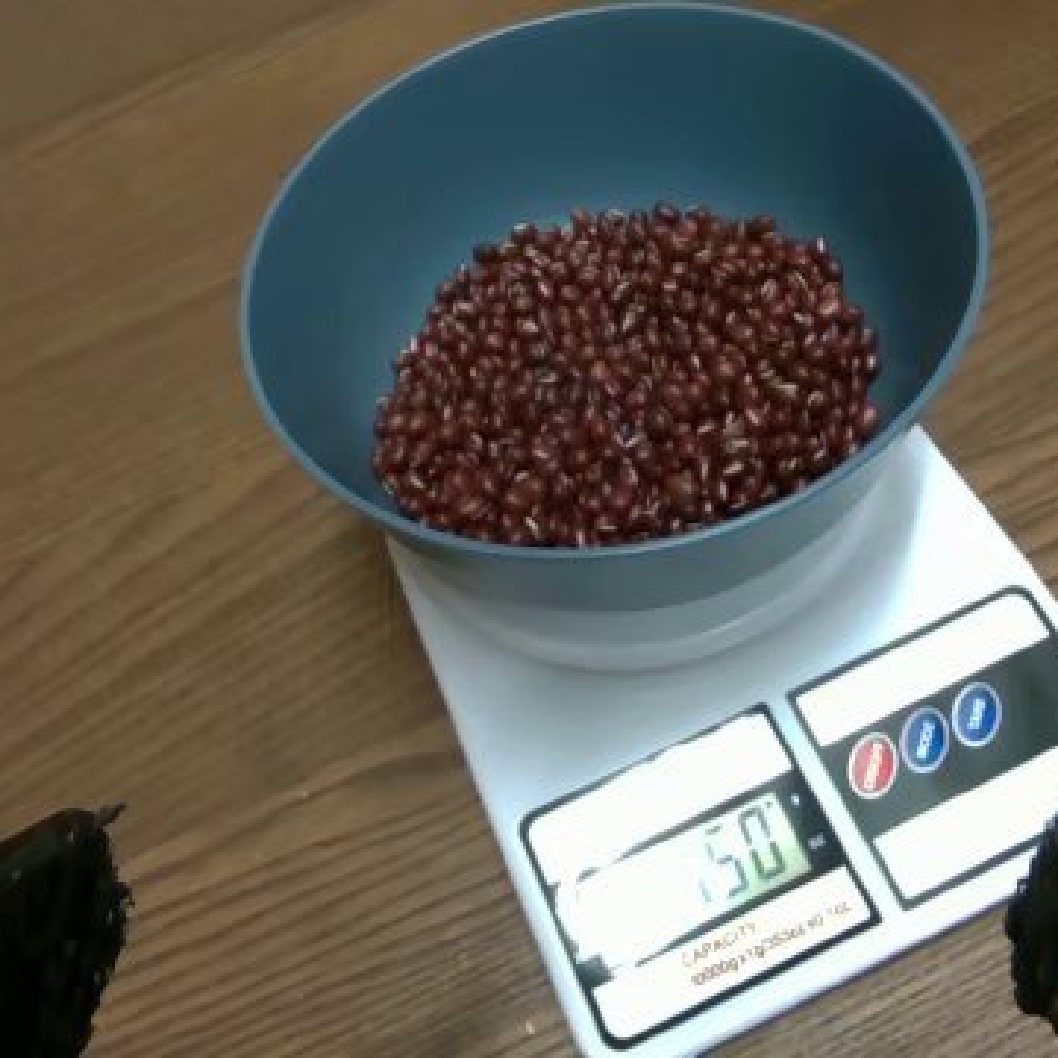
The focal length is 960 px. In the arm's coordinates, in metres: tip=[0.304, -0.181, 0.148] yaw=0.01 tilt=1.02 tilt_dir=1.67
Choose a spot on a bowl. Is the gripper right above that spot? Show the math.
Bowl: at (615, 574)
Spot straight below the gripper: (667, 1012)
Error right in the picture ≈ -0.002 m
Error up in the picture ≈ 0.071 m
Picture right, in the arm's axes = (cos(yaw), sin(yaw)) = (cos(0.01), sin(0.01)) = (1.000, 0.010)
Picture up, in the arm's axes = (-sin(yaw), cos(yaw)) = (-0.010, 1.000)
Move = error right × picture right + error up × picture up = -0.002 × (1.000, 0.010) + 0.071 × (-0.010, 1.000) = (-0.003, 0.071) m
New position = tip + move = (0.304, -0.181) + (-0.003, 0.071) = (0.301, -0.110) m
Length of the move = √((-0.003)² + 0.071²) = 0.071 m
Lined up (within 0.02 m)? 0.071 ≥ 0.02, so no
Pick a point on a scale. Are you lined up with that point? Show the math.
Scale: at (971, 559)
Spot straight below the gripper: (667, 1012)
Error right in the picture ≈ 0.084 m
Error up in the picture ≈ 0.105 m
Picture right, in the arm's axes = (cos(yaw), sin(yaw)) = (cos(0.01), sin(0.01)) = (1.000, 0.010)
Picture up, in the arm's axes = (-sin(yaw), cos(yaw)) = (-0.010, 1.000)
Move = error right × picture right + error up × picture up = 0.084 × (1.000, 0.010) + 0.105 × (-0.010, 1.000) = (0.083, 0.106) m
New position = tip + move = (0.304, -0.181) + (0.083, 0.106) = (0.387, -0.075) m
Length of the move = √(0.083² + 0.106²) = 0.135 m
Lined up (within 0.02 m)? 0.135 ≥ 0.02, so no
